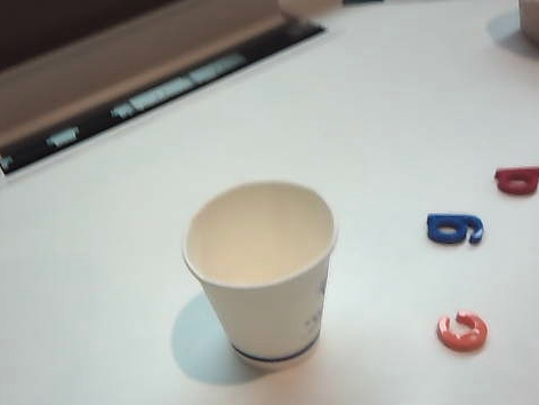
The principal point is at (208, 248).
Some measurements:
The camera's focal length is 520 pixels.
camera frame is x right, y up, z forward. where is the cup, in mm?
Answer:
(31, -12, 294)
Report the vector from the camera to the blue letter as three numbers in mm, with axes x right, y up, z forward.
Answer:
(156, 13, 330)
